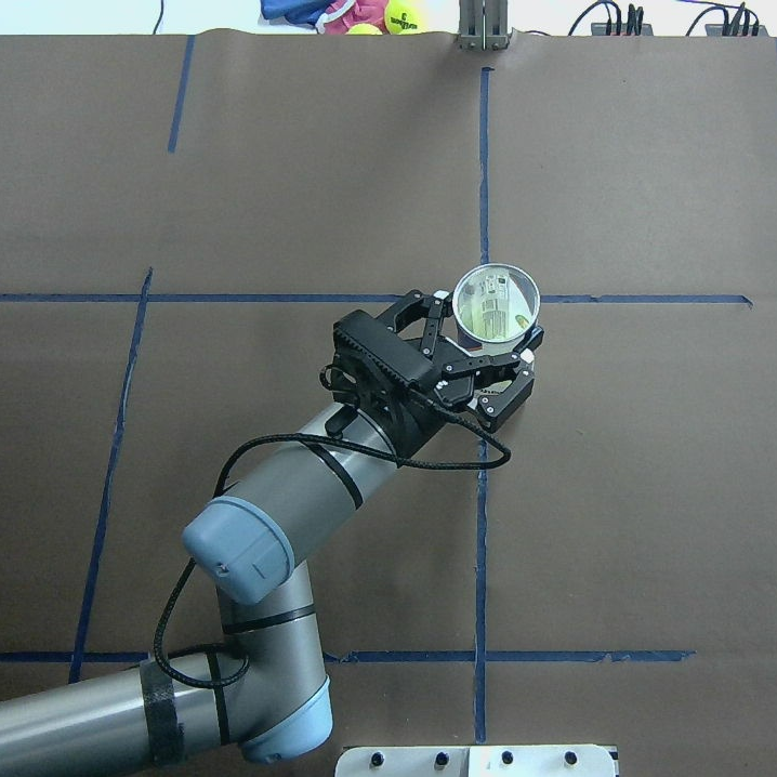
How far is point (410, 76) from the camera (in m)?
1.018
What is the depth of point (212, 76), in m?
0.996
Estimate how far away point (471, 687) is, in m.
0.747
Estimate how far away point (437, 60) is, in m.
1.023
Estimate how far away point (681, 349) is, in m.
0.876
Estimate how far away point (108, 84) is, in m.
1.006
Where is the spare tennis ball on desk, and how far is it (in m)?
(399, 16), 1.122 m
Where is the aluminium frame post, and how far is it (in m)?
(483, 26), 0.992 m
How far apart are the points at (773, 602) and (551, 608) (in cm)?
22.8
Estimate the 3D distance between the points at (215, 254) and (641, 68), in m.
0.609
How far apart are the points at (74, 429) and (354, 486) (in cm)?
45.2
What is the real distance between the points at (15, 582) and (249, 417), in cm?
28.1
